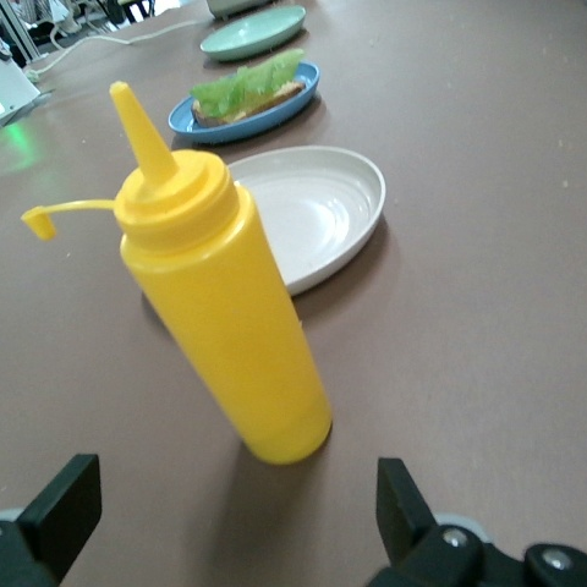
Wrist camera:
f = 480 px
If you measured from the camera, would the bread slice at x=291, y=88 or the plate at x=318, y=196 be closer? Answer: The plate, it seems.
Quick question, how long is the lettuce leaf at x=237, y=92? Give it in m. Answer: Around 0.128 metres, longest side.
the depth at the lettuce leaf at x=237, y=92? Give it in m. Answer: Close to 0.557 metres.
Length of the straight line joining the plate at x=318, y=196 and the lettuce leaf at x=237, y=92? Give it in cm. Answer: Just about 24.1 centimetres.
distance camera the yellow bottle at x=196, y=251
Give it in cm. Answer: Depth: 13.8 centimetres.
